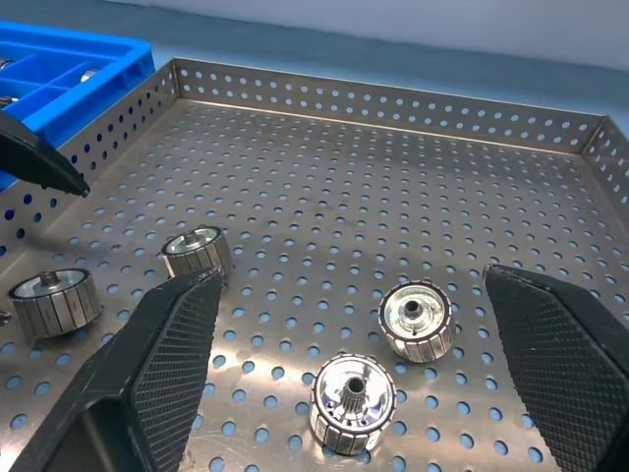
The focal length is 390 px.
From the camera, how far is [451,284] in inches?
9.83

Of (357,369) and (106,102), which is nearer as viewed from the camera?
(357,369)

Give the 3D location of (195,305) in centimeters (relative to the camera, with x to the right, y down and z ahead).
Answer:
(-2.3, 1.4, 8.1)

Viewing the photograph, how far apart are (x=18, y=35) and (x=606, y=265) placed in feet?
1.672

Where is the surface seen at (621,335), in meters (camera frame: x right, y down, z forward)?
(0.053, 0.017, 0.064)

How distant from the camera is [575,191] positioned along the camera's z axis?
0.332 metres

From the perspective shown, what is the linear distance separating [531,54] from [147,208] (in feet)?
2.029

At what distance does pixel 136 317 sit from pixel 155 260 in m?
0.186

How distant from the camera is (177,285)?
3.21 inches

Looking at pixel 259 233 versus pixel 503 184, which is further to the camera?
pixel 503 184

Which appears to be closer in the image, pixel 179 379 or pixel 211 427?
pixel 179 379

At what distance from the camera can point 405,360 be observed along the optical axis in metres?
0.207

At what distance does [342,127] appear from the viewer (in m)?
0.385

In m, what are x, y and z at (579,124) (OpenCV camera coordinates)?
(0.263, -0.108, 0.368)

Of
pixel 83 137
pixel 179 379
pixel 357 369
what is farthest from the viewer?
pixel 83 137

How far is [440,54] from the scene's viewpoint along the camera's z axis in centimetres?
57.3

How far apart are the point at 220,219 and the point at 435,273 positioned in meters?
0.152

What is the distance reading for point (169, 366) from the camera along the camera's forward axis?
68 millimetres

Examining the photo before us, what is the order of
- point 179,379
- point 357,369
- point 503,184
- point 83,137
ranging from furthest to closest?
point 503,184 > point 83,137 > point 357,369 > point 179,379

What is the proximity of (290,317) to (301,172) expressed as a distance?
142mm

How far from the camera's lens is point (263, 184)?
30.9cm

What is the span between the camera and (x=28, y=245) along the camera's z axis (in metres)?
0.237

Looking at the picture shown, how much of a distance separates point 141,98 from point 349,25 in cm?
40.6
